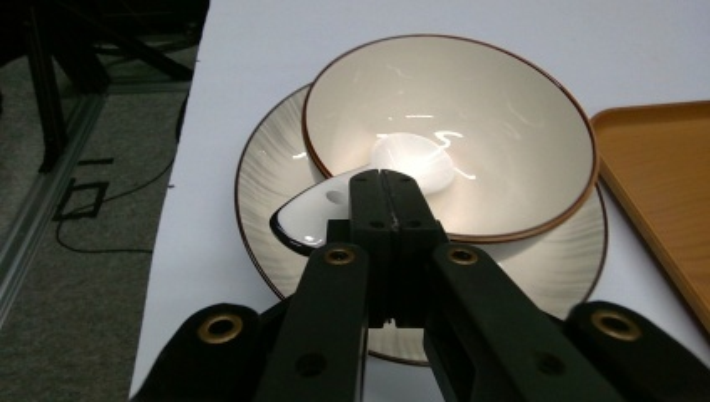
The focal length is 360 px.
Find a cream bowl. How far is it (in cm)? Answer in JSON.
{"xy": [444, 87], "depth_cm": 17.9}
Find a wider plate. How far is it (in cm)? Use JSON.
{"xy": [553, 262], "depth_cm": 16.5}
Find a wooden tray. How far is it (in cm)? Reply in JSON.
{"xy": [652, 138], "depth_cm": 23.1}
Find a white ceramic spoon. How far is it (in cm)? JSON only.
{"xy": [406, 153], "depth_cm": 18.1}
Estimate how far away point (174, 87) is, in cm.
118.8
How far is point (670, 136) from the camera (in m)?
0.23
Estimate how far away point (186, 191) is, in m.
0.21
